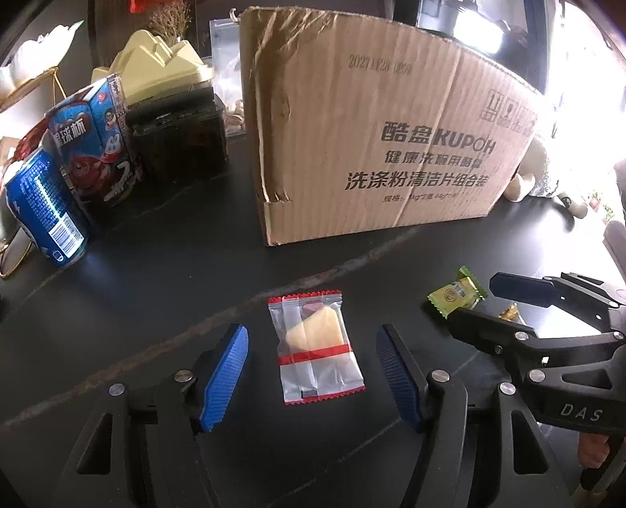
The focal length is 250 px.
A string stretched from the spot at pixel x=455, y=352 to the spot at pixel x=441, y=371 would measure 7.9 centimeters.
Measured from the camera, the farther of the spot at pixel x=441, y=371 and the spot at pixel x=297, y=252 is the spot at pixel x=297, y=252.
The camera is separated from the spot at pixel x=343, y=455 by 9.5 centimeters.
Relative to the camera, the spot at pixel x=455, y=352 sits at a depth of 13.2 centimeters.
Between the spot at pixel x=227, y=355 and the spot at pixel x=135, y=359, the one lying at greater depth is the spot at pixel x=135, y=359.
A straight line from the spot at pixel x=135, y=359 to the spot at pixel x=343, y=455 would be 13.6 centimeters long.
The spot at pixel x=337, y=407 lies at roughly 11.2 centimeters from the camera.
